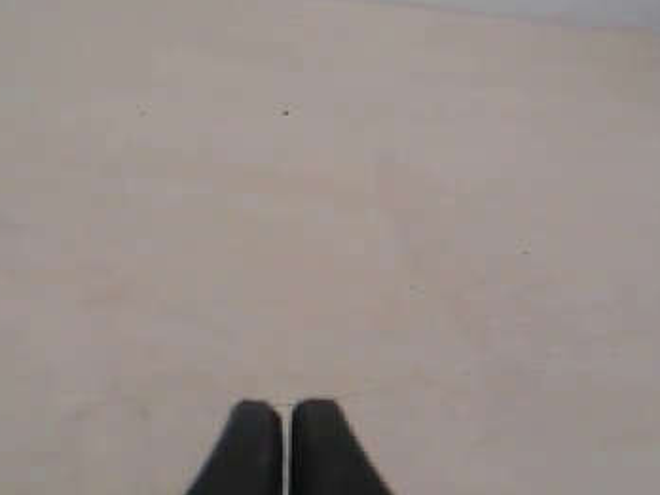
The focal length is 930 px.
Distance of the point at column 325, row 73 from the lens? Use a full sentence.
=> Looking through the camera, the point at column 325, row 73 is about 0.588m away.
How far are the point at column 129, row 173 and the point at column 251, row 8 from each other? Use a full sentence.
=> A straight line from the point at column 129, row 173 to the point at column 251, row 8 would be 0.233m long.
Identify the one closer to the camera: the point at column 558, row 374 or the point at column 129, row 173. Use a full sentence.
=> Between the point at column 558, row 374 and the point at column 129, row 173, the lens is nearest to the point at column 558, row 374.
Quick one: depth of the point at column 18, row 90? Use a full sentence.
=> The camera is separated from the point at column 18, row 90 by 0.507m.
